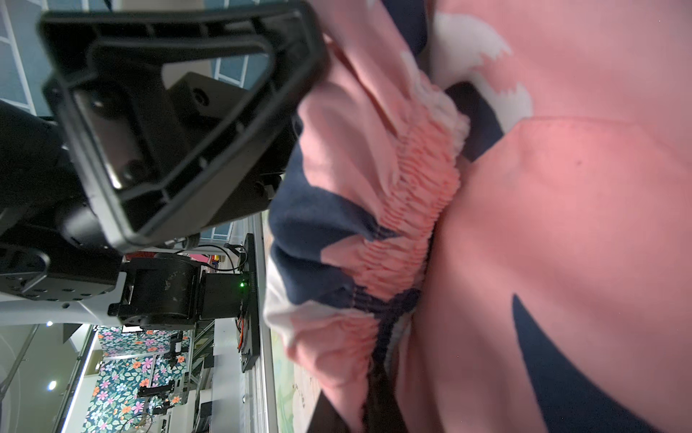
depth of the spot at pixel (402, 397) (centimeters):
8.9
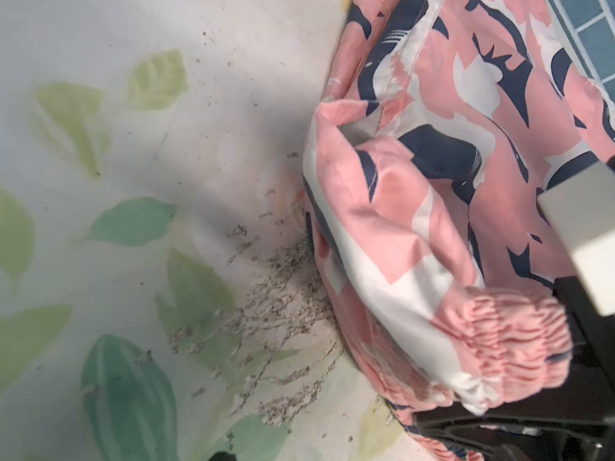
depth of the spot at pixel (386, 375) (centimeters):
14.0
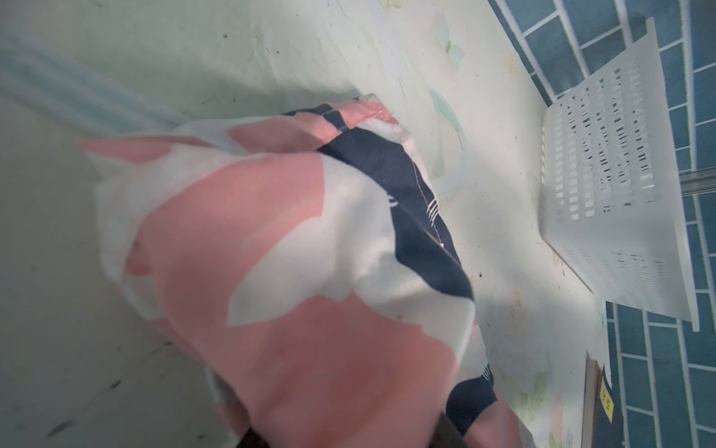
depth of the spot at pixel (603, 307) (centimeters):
49.3
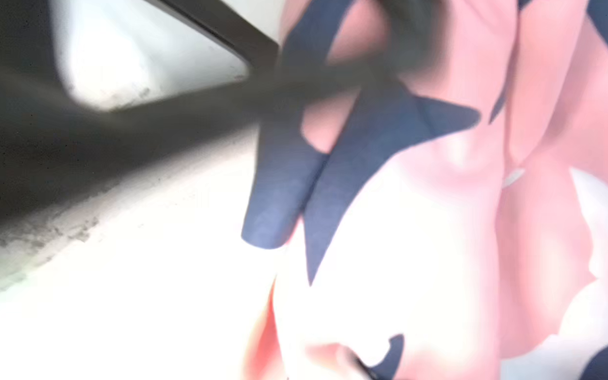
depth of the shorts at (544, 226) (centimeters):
9.6
